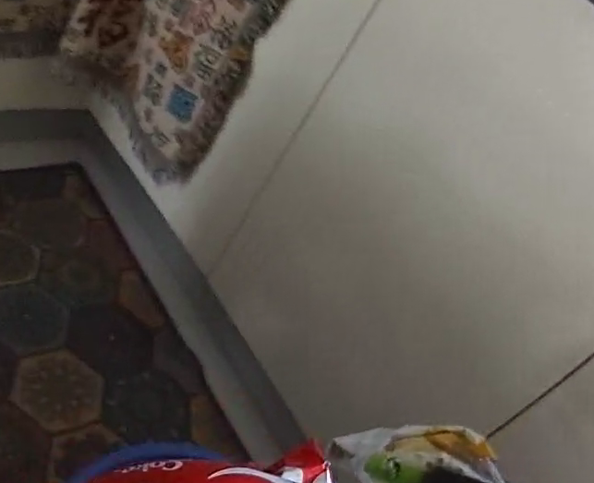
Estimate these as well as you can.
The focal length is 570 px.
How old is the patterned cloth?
Can't tell from the photo
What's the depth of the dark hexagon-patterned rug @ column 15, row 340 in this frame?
Roughly 73.5 cm.
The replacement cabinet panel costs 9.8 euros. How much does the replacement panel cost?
9.8 euros
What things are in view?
Patterned fringed cloth, white panels, grey baseboard, hexagon-patterned flooring, red packaging, crinkled wrapper, blue object
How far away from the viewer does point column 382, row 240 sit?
Roughly 66.2 cm.
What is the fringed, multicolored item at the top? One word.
Cloth
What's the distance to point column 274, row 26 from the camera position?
Roughly 74.0 cm.
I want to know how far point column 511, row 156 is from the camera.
Roughly 55.1 cm.
